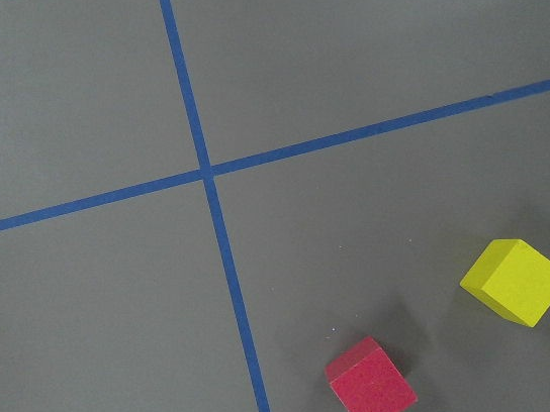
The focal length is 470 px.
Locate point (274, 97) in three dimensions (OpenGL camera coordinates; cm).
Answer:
(-0.1, 10.2, -44.1)

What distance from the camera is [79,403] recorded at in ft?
1.38

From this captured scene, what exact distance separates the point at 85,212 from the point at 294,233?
197mm

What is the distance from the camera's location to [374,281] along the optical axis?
1.395ft

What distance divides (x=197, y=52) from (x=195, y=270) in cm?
20.6

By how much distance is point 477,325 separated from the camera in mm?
421

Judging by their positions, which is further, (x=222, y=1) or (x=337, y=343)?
(x=222, y=1)

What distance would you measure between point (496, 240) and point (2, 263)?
45.1 cm

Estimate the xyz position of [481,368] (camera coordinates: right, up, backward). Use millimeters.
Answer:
(182, -143, -418)

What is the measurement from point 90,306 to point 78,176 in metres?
0.12

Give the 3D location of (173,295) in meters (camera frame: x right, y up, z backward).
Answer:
(-0.093, -0.082, -0.427)

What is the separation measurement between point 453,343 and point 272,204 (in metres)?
0.20

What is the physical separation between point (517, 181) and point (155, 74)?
348 mm

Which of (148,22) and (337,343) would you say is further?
(148,22)

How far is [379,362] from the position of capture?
37.1 cm

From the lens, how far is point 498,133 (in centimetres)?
43.5

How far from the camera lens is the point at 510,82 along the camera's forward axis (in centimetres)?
43.9

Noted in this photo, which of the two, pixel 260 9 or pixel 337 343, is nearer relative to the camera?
pixel 337 343

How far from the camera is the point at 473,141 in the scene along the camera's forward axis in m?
0.43

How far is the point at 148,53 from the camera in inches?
17.61

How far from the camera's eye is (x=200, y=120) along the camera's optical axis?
0.44m
